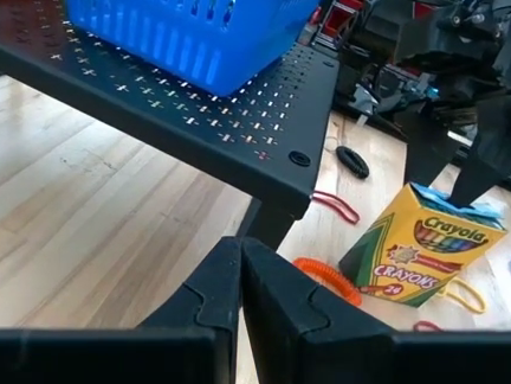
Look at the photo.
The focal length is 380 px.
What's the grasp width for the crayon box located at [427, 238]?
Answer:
9.6 cm
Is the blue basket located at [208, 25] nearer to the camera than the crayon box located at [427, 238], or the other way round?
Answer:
The blue basket
